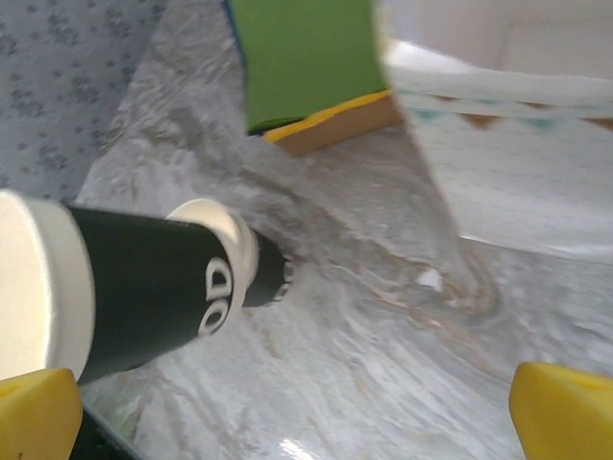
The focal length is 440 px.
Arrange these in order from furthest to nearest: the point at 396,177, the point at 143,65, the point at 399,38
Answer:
1. the point at 143,65
2. the point at 396,177
3. the point at 399,38

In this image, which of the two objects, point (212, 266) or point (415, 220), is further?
point (415, 220)

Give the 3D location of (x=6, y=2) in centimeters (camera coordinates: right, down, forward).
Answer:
(-38.5, -29.2, 53.8)

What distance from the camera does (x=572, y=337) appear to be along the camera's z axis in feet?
1.08

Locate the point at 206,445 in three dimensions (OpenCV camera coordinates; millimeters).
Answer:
(-102, 219, 443)

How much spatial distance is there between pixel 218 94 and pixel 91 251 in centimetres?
44.3

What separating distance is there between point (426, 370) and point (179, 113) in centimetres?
44.4

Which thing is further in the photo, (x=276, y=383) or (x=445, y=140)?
(x=276, y=383)

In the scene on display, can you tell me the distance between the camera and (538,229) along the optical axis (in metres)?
0.27

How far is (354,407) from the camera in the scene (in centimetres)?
38.8

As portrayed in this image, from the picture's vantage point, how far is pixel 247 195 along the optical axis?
1.635 ft

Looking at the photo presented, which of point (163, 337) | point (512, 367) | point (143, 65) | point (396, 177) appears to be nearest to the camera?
point (163, 337)

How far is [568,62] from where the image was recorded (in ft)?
1.24

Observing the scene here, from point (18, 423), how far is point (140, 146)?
582 mm

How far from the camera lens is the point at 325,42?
0.43 metres

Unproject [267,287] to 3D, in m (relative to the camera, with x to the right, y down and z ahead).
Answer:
(-0.035, 0.051, 0.390)

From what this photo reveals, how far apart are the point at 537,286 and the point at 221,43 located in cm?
48.1

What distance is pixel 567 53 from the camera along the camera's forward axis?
0.38 m

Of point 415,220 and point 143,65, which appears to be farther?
point 143,65

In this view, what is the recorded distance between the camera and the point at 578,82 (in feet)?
0.39

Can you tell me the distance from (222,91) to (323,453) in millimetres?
432

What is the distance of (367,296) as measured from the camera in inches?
16.03

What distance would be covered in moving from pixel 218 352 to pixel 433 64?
39.6 centimetres
